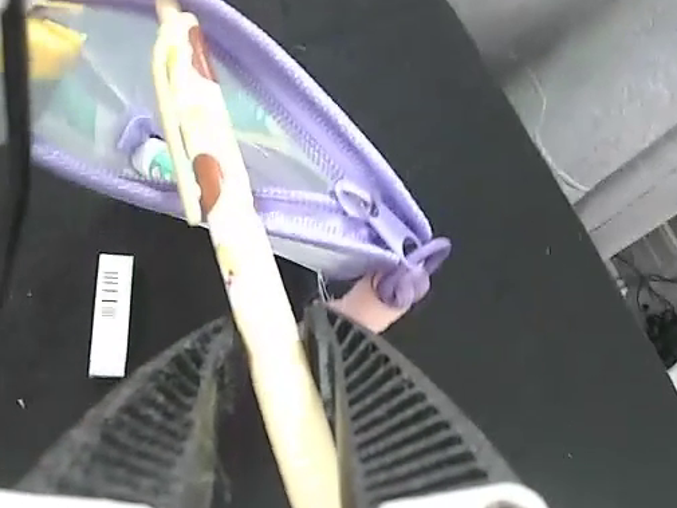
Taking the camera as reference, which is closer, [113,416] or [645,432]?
[113,416]

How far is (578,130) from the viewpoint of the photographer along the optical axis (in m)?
0.508

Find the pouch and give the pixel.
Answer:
(233,138)

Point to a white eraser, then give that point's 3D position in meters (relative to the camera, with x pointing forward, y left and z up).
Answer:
(110, 312), at (0.303, 0.114, -0.030)

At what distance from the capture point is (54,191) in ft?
1.019

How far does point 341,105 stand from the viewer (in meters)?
0.386

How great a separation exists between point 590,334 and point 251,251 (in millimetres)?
351

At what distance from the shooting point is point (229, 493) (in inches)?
12.41

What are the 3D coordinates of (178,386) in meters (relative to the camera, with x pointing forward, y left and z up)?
(0.107, 0.028, -0.023)

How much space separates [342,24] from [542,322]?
237 mm

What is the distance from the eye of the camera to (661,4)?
1.357 ft

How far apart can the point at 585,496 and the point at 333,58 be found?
32.0cm

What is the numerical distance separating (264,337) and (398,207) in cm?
6.3

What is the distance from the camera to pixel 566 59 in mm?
480

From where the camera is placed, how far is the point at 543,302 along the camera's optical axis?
16.24 inches

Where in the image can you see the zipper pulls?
(393,233)

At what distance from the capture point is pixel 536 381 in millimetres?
397

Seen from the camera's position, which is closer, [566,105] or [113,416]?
[113,416]

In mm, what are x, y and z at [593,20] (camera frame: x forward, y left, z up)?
(447, -187, 171)

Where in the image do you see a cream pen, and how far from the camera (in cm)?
(220, 207), 13.2 cm

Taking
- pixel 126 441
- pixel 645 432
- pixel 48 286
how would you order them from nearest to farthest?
1. pixel 126 441
2. pixel 48 286
3. pixel 645 432
